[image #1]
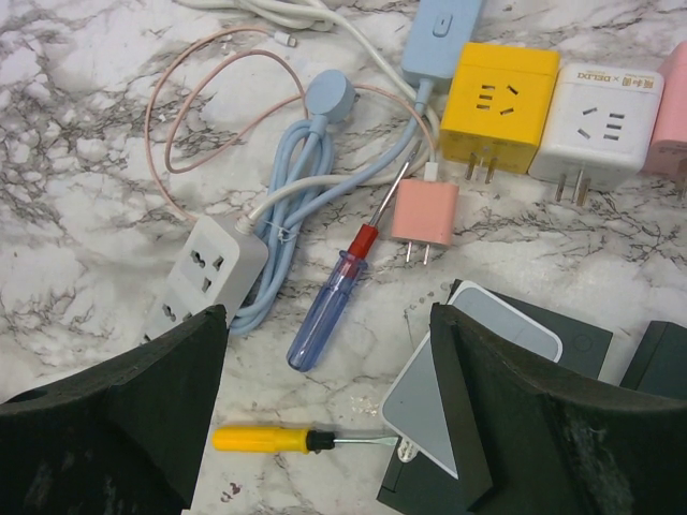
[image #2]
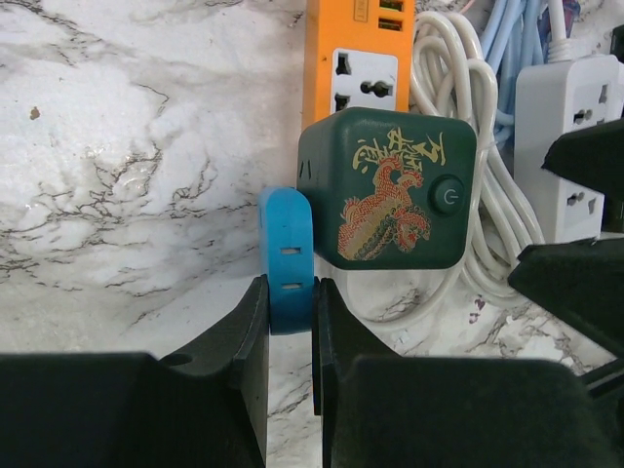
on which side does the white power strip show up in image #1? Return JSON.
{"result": "left"}
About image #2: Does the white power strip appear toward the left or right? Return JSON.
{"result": "right"}
